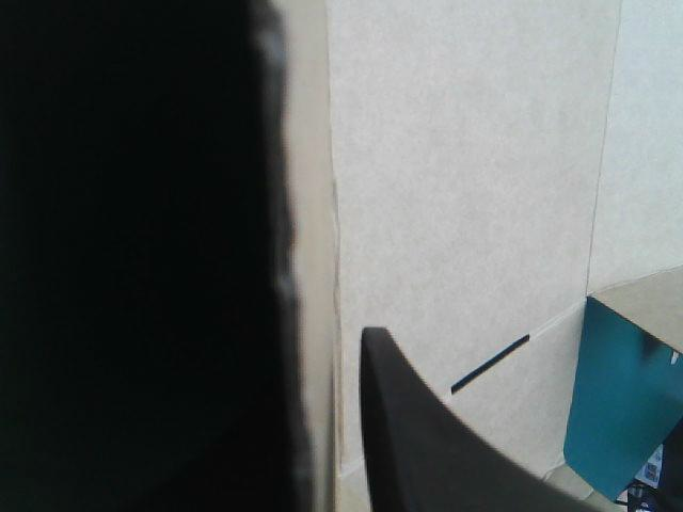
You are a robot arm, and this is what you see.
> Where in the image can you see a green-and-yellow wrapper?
I can't spot any green-and-yellow wrapper.
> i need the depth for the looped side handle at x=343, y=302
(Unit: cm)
The camera can't see the looped side handle from here.
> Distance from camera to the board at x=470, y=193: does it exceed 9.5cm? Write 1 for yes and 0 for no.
1
